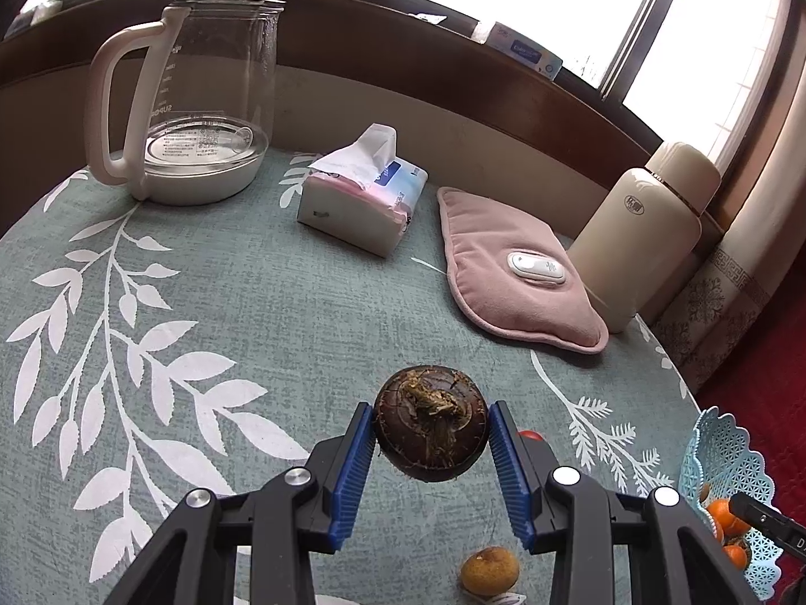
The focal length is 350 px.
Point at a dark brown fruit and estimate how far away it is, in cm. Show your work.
Position in the image: (430, 411)
Endpoints: (374, 424), (485, 422)
Span in the image = √((485 − 374)² + (424 − 422)²) = 111 px
Physical span ≈ 3.7 cm
Depth = focal length × physical span ÷ span in the image = 350 × 3.7 ÷ 111 = 11.7 cm
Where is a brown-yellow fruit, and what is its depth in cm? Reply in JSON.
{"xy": [489, 573], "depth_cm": 12.5}
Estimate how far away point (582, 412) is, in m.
0.25
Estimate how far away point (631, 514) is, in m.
0.07
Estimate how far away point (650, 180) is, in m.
0.30
